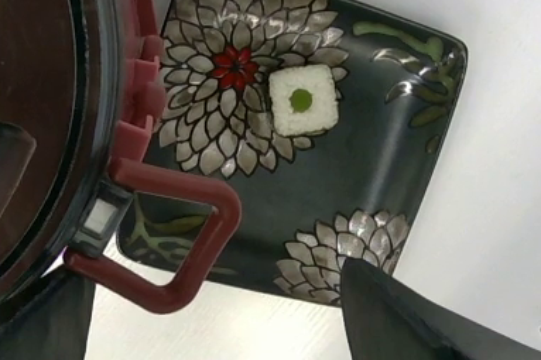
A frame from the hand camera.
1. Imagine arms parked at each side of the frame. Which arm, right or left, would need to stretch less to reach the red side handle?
left
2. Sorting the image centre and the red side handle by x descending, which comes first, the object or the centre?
the centre
